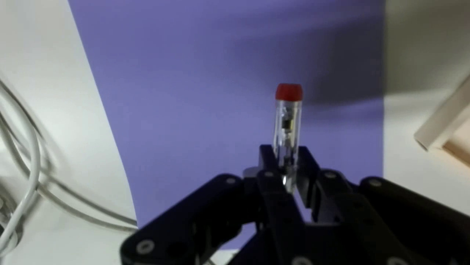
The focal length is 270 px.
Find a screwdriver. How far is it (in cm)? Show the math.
Location: (288, 117)
Opposite edges: (273, 136), (299, 138)
Size in pixels = sqrt((299 - 273)^2 + (138 - 136)^2) = 26 px
Real size ≈ 1.5 cm
Depth = focal length * real size / size in pixels = 270 * 1.5 / 26 = 15.6 cm
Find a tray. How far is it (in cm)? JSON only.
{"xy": [438, 128], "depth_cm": 20.5}
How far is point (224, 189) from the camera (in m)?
0.113
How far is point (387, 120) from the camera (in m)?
0.229
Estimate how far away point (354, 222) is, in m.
0.089
